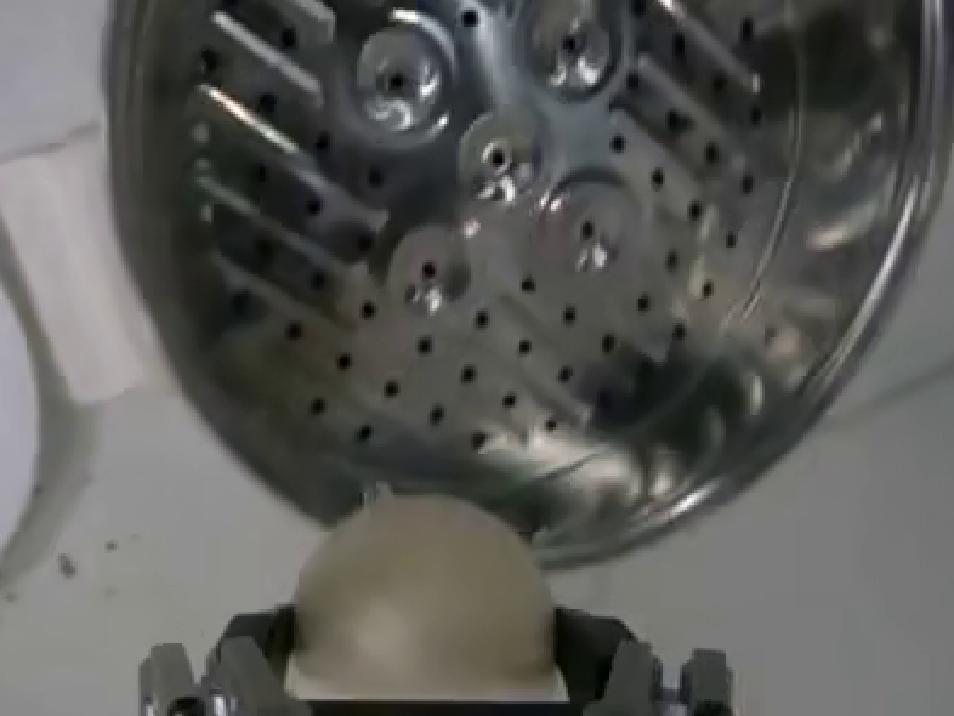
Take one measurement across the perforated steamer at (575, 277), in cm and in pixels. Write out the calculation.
Actual size ≈ 28.1 cm
Opposite edges: (134, 277), (904, 277)
Size in the image = 904 - 134 = 770 px
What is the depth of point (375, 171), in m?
0.308
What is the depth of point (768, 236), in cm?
34.4
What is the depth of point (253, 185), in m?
0.301
